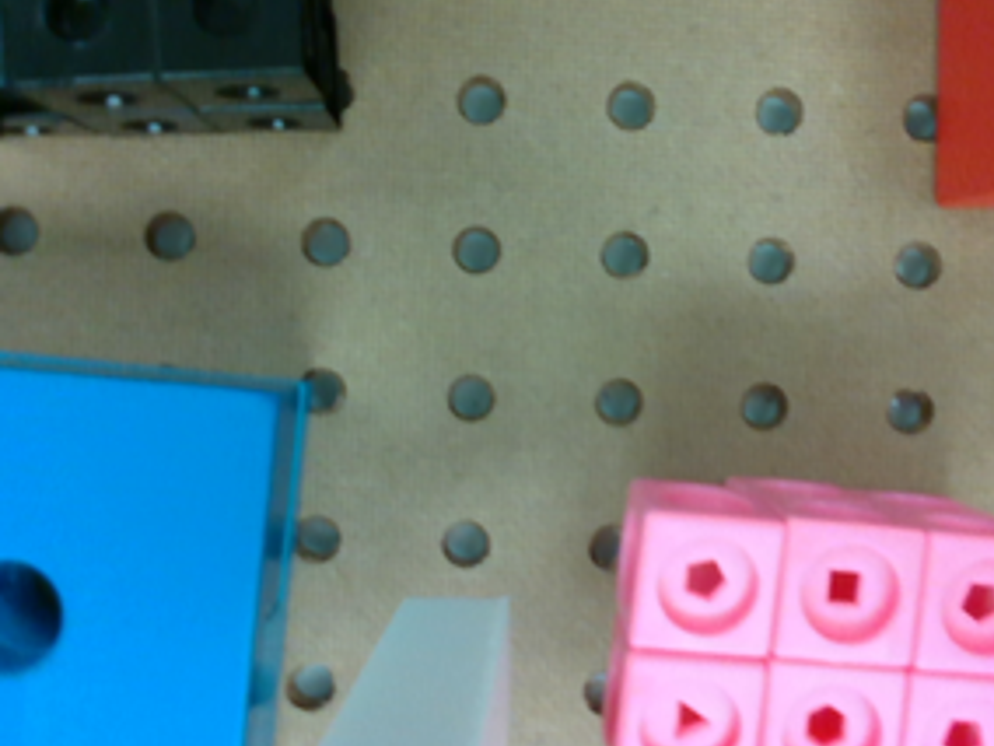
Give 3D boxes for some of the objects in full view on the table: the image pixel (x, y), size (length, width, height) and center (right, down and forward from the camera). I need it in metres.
pink block: [852, 590], [0.021, 0.020, 0.040], [0.048, 0.028, 0.165] m

